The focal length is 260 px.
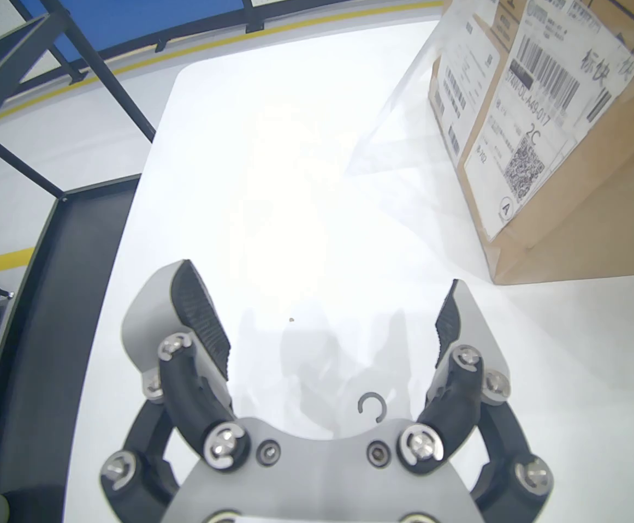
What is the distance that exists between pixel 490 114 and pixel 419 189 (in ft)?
0.252

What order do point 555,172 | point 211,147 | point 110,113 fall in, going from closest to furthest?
point 555,172
point 211,147
point 110,113

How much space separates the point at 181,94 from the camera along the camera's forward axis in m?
0.370

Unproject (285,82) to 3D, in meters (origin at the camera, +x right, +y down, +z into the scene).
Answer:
(-0.042, -0.236, 0.344)

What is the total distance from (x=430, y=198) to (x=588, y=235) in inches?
4.63

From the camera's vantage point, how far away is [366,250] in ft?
0.706

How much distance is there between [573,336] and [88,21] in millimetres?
2925

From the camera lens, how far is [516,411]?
0.148m

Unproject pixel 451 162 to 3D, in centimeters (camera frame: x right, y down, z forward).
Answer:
(12.7, -9.4, 24.4)

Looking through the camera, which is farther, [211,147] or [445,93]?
[211,147]

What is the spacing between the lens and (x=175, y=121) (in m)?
0.341

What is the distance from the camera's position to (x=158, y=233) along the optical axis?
257mm

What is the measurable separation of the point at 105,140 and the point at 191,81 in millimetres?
1517

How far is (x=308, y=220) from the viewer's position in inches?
9.35

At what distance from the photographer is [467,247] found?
203mm

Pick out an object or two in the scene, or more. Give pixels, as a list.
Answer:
- clear strip (405,106)

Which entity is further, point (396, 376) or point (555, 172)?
point (396, 376)

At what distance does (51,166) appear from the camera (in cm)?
140.7
